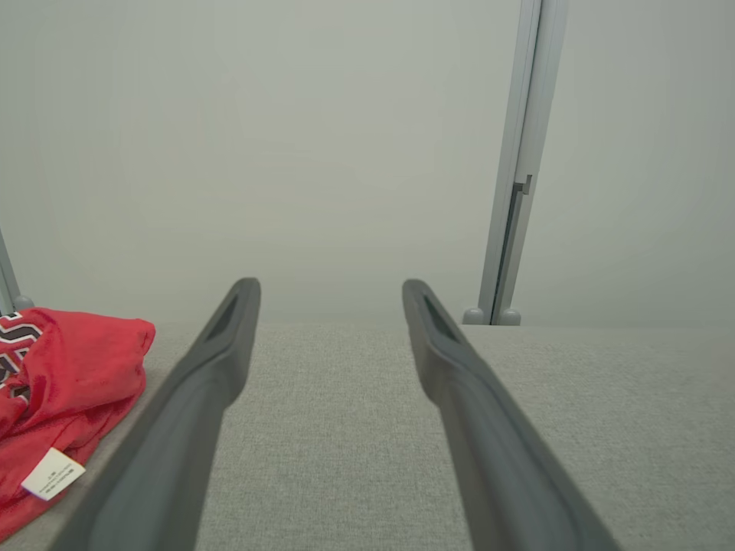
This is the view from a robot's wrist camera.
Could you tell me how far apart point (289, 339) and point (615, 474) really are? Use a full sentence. Point (615, 474) lies at a distance from point (289, 339) of about 307 millimeters.
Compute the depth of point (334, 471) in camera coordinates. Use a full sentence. The distance between the lens and point (334, 471) is 255 millimeters.
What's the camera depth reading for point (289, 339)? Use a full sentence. The picture puts point (289, 339) at a depth of 421 millimeters.
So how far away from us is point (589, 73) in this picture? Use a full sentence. The z-distance from the camera to point (589, 73) is 589 millimeters.
